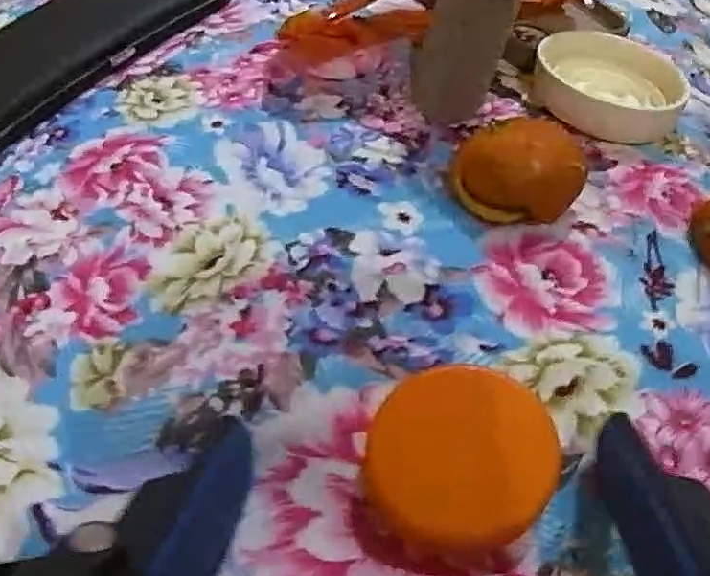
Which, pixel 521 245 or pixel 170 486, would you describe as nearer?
pixel 170 486

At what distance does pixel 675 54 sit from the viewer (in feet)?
0.778

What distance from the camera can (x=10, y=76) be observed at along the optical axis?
207 mm

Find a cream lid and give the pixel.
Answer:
(610,84)

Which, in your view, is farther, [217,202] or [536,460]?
[217,202]

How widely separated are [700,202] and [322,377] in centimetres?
13.6

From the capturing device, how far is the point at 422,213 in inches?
6.71

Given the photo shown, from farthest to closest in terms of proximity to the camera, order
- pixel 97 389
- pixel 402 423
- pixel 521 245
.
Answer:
pixel 521 245, pixel 97 389, pixel 402 423

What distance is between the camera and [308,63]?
222 millimetres

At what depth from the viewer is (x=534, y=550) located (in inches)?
4.19

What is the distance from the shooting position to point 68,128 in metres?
0.198

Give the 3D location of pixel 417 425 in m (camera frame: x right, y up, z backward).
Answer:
(0.012, -0.026, -0.111)

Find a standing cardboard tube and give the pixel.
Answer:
(468, 35)

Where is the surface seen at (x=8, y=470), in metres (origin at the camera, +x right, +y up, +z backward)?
(-0.082, -0.043, -0.116)

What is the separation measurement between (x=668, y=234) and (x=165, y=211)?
15.4cm

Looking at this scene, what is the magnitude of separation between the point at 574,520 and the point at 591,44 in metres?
0.190

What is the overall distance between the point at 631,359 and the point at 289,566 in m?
0.094

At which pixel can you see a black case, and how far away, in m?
(73, 51), 0.217 m

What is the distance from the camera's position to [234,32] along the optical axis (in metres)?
0.241

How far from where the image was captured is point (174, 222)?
0.554 ft
